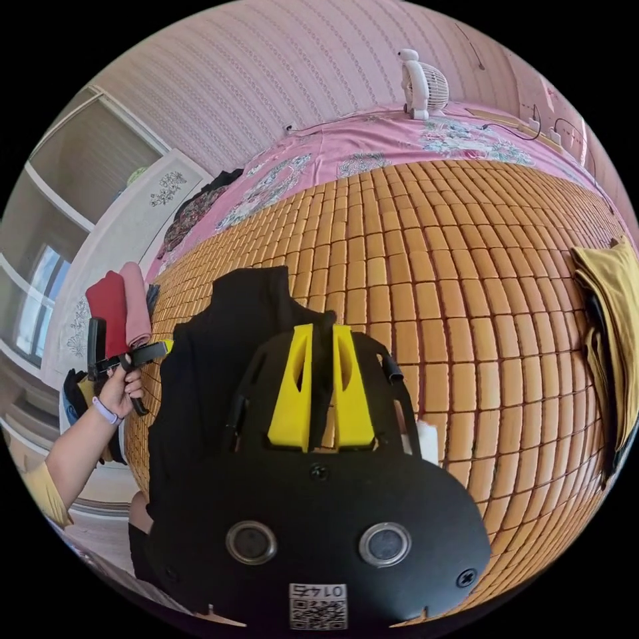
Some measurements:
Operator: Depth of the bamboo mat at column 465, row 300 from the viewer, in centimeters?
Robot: The camera is 13.4 centimeters from the bamboo mat at column 465, row 300.
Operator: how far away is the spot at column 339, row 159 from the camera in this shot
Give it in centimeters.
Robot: That's 33.8 centimeters.
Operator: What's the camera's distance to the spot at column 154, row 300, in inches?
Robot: It's 20.2 inches away.
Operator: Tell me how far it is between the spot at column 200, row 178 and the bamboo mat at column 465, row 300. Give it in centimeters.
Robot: It comes to 179.2 centimeters.
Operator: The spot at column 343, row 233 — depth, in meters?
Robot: Maybe 0.224 meters.
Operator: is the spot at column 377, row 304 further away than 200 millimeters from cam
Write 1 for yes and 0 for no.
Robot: 0
